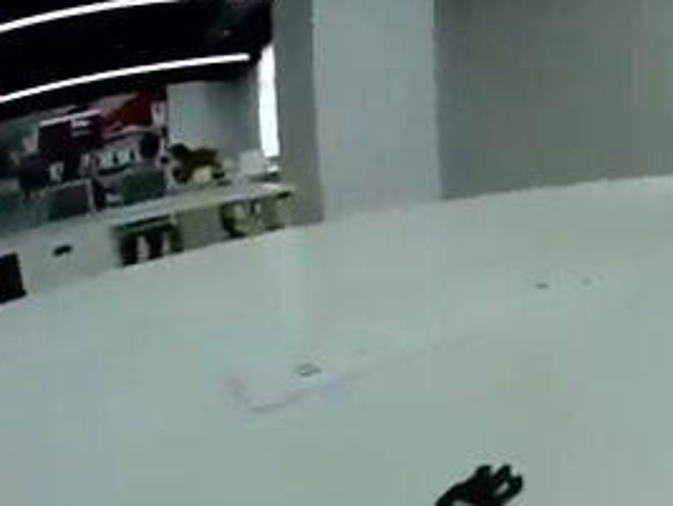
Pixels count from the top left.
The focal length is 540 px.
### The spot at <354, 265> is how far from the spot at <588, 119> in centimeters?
Approximately 243.4 centimeters

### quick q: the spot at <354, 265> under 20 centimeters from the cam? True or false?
False

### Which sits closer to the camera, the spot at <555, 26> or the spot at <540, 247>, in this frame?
The spot at <540, 247>

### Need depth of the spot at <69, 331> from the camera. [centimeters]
Approximately 45.6 centimeters

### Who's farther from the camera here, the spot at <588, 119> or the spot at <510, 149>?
The spot at <510, 149>

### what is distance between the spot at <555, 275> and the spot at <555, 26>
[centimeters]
Approximately 270.8 centimeters

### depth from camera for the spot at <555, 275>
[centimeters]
Approximately 41.9 centimeters

